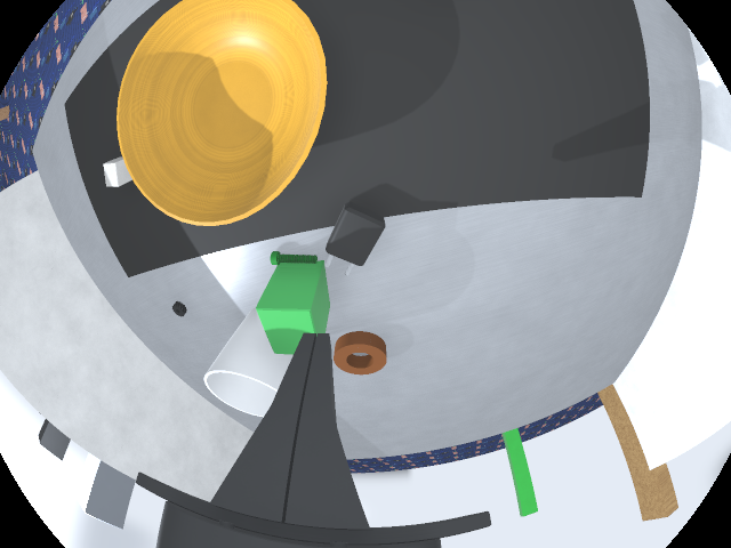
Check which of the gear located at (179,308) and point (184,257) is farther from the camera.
gear located at (179,308)
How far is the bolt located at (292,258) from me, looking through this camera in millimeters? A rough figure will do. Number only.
215
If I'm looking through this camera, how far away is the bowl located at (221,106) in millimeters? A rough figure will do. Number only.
142
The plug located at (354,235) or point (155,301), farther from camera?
point (155,301)
